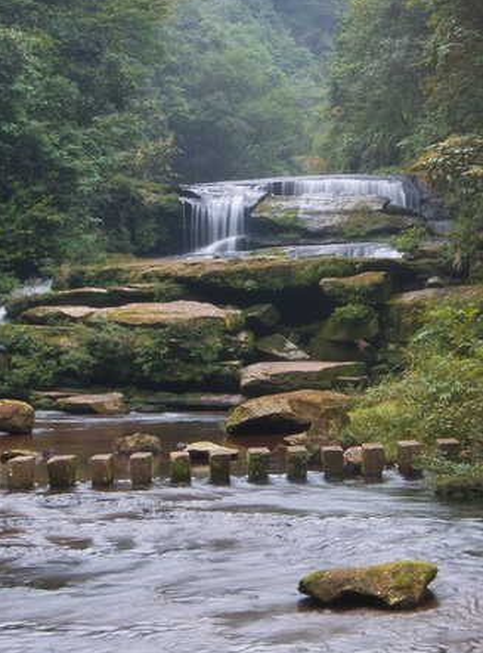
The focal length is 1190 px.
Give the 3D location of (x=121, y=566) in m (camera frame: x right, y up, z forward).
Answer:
(-0.90, -1.80, 8.95)

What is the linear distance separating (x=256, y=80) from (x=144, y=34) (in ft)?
53.8

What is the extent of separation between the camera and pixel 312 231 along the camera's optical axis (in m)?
27.9

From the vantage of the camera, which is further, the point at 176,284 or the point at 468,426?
the point at 176,284

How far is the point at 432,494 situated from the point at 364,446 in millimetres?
1362

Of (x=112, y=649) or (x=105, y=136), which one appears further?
(x=105, y=136)

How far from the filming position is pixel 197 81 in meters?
51.0

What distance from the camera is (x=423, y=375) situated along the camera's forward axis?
15547mm

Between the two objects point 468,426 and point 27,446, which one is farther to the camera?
point 27,446

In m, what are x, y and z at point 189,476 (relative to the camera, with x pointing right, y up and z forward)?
(-0.58, -1.66, 13.27)

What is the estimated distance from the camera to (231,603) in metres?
7.72

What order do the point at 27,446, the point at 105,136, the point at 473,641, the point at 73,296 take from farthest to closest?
the point at 105,136
the point at 73,296
the point at 27,446
the point at 473,641

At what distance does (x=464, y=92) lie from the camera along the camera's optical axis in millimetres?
24299

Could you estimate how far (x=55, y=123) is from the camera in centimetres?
3093

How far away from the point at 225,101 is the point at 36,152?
22049 mm

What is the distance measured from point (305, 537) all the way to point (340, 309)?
11.9 metres

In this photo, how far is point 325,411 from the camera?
16.4m

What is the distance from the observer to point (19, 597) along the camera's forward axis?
7.96 m

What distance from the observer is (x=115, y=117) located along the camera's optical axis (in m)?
32.8

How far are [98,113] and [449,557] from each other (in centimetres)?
2662

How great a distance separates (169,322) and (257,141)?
104ft

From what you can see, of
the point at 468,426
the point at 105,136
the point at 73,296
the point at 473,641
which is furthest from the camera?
the point at 105,136

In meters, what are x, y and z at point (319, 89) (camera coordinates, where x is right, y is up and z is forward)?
(4.24, 13.00, 65.84)
